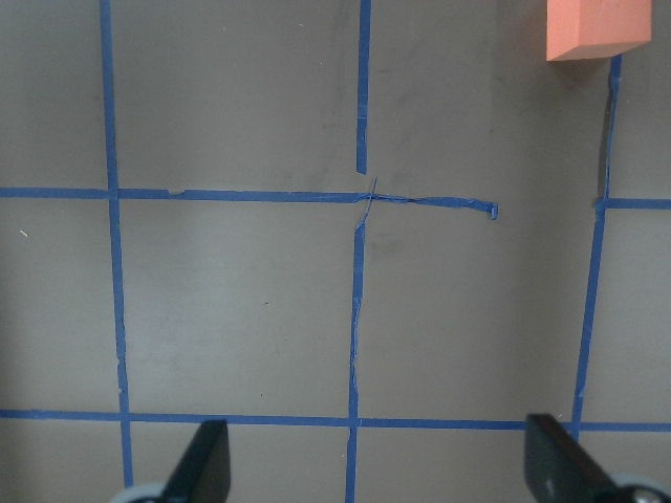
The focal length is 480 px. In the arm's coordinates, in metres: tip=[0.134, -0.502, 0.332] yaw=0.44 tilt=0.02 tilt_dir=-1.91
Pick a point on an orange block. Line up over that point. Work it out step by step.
Orange block: pixel (585, 28)
Going straight down, the gripper lands at: (356, 272)
Error right in the picture ≈ 0.190 m
Error up in the picture ≈ 0.212 m
Picture right, in the arm's axes = (cos(yaw), sin(yaw)) = (cos(0.44), sin(0.44)) = (0.905, 0.426)
Picture up, in the arm's axes = (-sin(yaw), cos(yaw)) = (-0.426, 0.905)
Move = error right * picture right + error up * picture up = 0.190 * (0.905, 0.426) + 0.212 * (-0.426, 0.905) = (0.082, 0.273) m
New position = tip + move = (0.134, -0.502) + (0.082, 0.273) = (0.216, -0.229) m
Length of the move = sqrt(0.082^2 + 0.273^2) = 0.285 m
Lined up before moving (within 0.02 m)? 0.285 >= 0.02, so no
